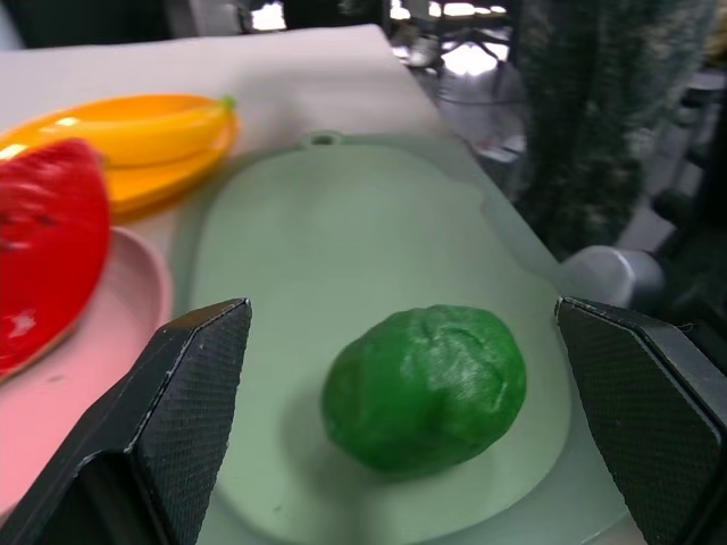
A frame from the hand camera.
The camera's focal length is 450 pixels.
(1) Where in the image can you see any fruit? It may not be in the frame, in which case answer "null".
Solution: column 426, row 386
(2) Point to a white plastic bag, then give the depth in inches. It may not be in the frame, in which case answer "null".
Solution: null
